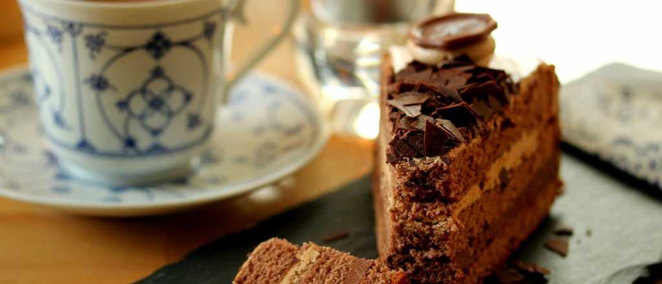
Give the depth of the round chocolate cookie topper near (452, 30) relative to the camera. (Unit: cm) 46.1 cm.
